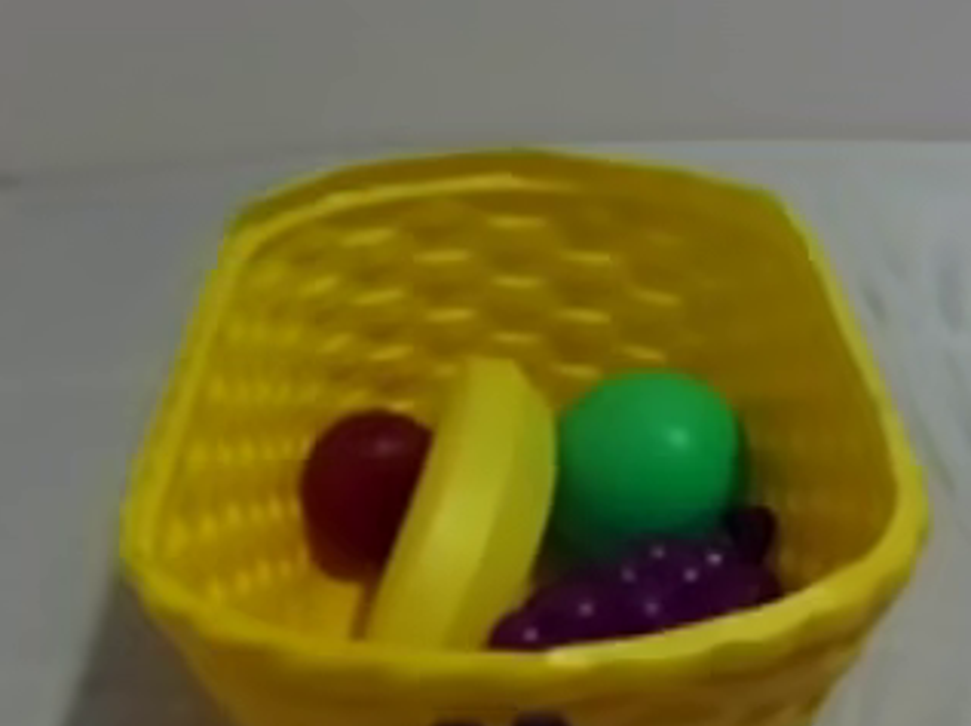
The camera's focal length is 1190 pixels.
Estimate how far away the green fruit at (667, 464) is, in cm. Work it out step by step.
True size ≈ 5.6 cm
Edge pixels: (559, 464), (742, 464)
Size in the image = 742 - 559 = 183 px
Depth = focal length · true size / size in the image = 1190 · 5.6 / 183 = 36.4 cm
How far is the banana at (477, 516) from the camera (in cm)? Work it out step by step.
True size ≈ 3.6 cm
Edge pixels: (414, 493), (537, 538)
Size in the image = √((537 - 414)² + (538 - 493)²) = 131 px
Depth = focal length · true size / size in the image = 1190 · 3.6 / 131 = 32.7 cm
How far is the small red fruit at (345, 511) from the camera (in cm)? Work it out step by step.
True size ≈ 5.4 cm
Edge pixels: (323, 569), (385, 412)
Size in the image = √((385 - 323)² + (569 - 412)²) = 169 px
Depth = focal length · true size / size in the image = 1190 · 5.4 / 169 = 38.0 cm
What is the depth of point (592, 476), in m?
0.347
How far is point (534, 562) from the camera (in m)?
0.360
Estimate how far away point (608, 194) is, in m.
0.394
